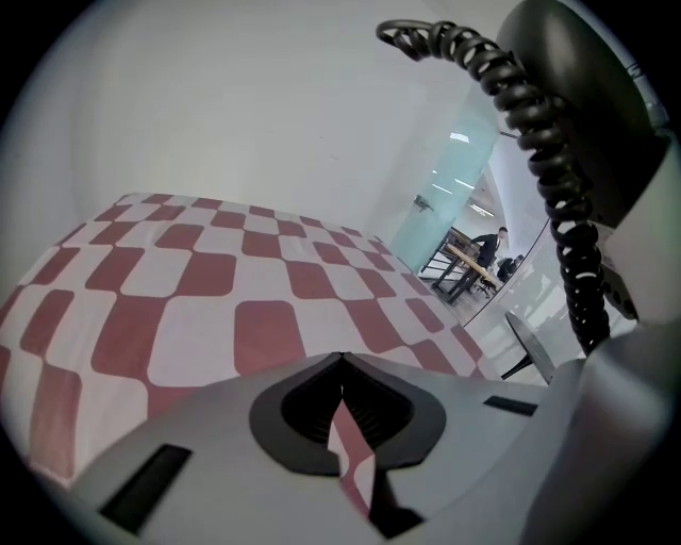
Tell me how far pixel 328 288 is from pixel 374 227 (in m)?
1.19

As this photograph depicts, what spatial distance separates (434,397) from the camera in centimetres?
4.8

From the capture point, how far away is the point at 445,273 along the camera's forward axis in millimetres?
2519

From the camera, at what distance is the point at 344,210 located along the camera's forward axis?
3.611 feet

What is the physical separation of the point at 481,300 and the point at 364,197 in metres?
4.08

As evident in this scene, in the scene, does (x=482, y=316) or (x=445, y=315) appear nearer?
(x=445, y=315)

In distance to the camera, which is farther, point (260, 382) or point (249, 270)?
point (249, 270)

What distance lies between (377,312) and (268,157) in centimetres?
92.5

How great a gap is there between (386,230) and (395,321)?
125.0 centimetres

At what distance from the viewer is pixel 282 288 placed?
0.656 ft

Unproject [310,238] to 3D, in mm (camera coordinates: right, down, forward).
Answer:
(-66, -77, 350)

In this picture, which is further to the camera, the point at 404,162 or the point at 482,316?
the point at 482,316

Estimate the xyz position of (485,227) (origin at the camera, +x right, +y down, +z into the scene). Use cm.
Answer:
(420.1, -134.0, 359.9)

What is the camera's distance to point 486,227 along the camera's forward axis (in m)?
3.57

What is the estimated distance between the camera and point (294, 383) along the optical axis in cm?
6.3

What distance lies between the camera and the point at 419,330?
241 millimetres

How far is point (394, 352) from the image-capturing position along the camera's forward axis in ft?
0.61
